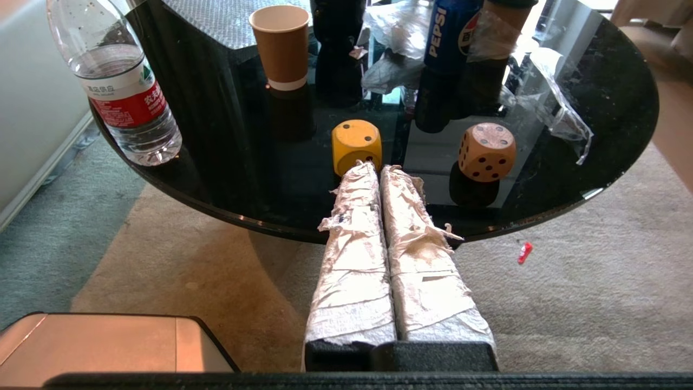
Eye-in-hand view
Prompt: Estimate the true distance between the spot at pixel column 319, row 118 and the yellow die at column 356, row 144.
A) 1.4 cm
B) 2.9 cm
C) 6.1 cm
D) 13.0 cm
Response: D) 13.0 cm

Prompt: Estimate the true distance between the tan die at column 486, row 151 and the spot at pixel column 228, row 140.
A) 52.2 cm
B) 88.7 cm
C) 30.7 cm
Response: C) 30.7 cm

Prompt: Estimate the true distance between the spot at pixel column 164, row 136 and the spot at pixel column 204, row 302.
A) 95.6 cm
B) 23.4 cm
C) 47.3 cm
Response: C) 47.3 cm

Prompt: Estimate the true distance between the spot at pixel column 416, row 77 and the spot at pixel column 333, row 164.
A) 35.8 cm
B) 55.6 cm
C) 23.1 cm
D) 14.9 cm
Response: C) 23.1 cm

